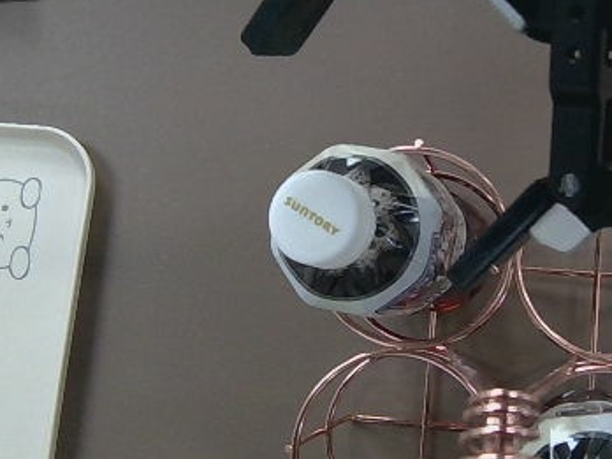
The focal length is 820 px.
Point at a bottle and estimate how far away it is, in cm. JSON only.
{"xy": [368, 229], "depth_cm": 25.1}
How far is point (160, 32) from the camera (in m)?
0.496
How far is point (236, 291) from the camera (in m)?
0.468
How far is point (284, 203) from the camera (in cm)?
25.3
